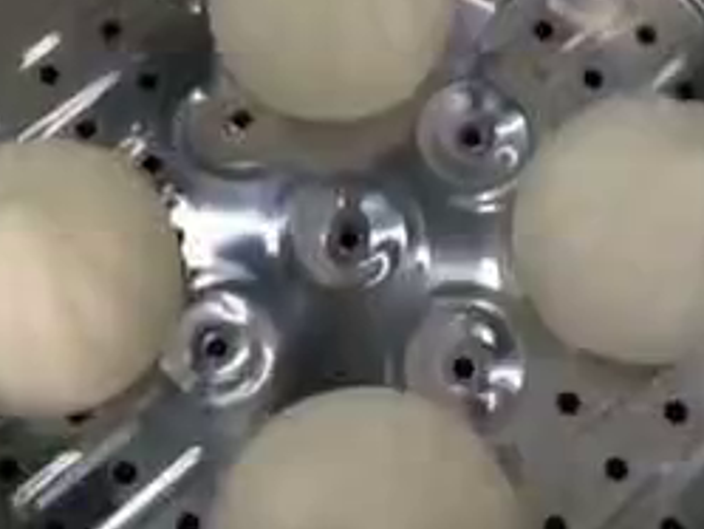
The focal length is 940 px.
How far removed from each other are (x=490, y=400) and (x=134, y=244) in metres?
0.109

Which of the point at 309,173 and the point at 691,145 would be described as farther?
the point at 309,173

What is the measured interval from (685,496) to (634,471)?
1.5 centimetres

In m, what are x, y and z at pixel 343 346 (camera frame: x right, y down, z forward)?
(-0.003, 0.024, 0.274)

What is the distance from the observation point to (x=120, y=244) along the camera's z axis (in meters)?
0.243

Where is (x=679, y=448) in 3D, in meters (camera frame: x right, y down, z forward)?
(0.092, 0.052, 0.262)

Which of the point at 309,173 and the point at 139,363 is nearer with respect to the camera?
the point at 139,363

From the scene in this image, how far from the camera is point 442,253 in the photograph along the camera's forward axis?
28.6 centimetres

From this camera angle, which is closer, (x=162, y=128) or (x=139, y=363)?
(x=139, y=363)

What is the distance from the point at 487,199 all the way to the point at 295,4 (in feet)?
0.263

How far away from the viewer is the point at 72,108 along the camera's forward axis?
297mm

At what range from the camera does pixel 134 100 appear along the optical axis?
29.9 cm

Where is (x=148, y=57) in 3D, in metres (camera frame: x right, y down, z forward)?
(-0.065, -0.065, 0.305)

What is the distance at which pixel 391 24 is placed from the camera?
10.88 inches

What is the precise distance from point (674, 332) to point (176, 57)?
0.567ft

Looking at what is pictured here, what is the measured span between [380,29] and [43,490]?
16.2 centimetres

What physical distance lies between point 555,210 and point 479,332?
1.63 inches

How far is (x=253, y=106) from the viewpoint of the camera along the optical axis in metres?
0.299

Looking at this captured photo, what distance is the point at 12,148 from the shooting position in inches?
10.00

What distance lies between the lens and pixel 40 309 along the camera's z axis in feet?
0.763

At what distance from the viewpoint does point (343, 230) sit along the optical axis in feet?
0.940
